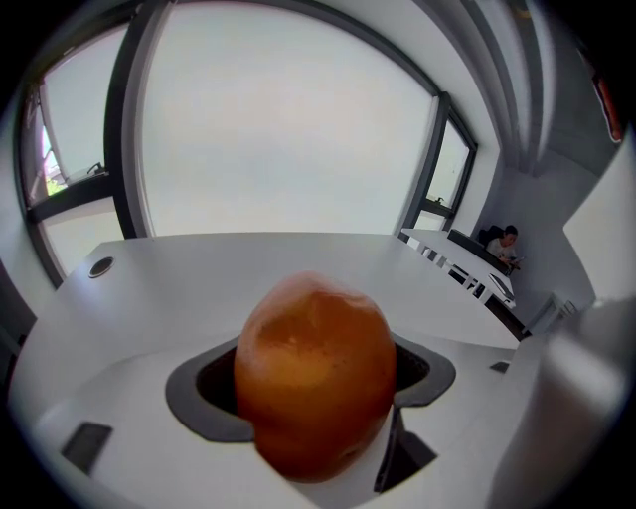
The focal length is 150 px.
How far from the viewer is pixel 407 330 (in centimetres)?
21.1

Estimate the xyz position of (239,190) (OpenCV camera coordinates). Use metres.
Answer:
(-0.337, -0.281, 0.567)

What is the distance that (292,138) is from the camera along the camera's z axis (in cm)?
53.6

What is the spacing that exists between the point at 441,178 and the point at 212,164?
164.7cm

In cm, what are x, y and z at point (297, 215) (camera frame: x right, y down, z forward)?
(-11.2, -21.1, 75.2)

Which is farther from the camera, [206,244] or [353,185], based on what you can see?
[353,185]

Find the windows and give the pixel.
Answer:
[279, 130]

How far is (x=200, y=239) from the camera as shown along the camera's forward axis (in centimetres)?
30.4

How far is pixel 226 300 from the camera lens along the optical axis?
198mm

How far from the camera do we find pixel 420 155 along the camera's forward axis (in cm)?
85.1

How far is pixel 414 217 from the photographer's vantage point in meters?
1.057

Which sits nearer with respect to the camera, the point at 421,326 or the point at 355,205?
the point at 421,326

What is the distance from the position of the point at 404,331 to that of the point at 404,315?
34 millimetres

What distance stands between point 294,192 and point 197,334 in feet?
2.191

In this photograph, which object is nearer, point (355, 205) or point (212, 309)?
point (212, 309)

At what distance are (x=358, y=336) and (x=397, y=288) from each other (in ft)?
0.892

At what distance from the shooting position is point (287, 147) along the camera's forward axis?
21.64 inches

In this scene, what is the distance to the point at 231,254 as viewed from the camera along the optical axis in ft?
0.931
